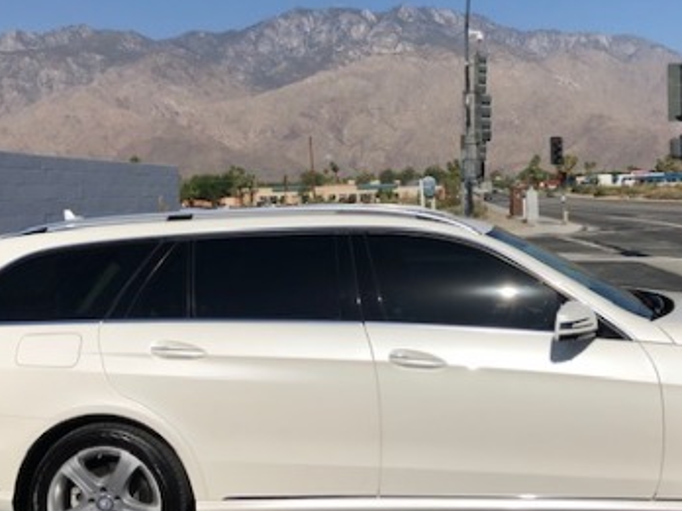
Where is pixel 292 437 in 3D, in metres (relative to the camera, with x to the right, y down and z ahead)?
(-0.20, 0.79, 4.21)

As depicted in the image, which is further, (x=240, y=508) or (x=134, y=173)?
(x=134, y=173)

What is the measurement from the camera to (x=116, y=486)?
435 cm

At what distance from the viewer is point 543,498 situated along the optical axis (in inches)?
161

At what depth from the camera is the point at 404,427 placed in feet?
13.5

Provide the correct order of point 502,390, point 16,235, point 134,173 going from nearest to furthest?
1. point 502,390
2. point 16,235
3. point 134,173

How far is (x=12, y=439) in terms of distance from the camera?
173 inches

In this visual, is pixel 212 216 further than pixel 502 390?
Yes

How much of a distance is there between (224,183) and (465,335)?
6197 centimetres

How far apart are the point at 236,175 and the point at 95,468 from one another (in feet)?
241

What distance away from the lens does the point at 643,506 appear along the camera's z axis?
161 inches

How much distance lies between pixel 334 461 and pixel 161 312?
3.41 feet

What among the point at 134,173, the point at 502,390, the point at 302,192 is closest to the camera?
the point at 502,390

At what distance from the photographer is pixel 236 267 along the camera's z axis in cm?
449

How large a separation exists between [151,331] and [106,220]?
2.50 feet

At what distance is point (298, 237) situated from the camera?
451 cm

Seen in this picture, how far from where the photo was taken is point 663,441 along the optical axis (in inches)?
158

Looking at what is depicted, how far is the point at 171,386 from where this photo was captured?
427cm

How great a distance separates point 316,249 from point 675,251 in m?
19.6

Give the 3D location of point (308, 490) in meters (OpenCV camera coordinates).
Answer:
(-0.14, 1.02, 4.22)

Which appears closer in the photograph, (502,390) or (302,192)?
(502,390)

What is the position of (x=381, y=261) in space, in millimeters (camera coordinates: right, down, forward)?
(185, 27, 4405)

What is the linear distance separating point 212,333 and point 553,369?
150 centimetres
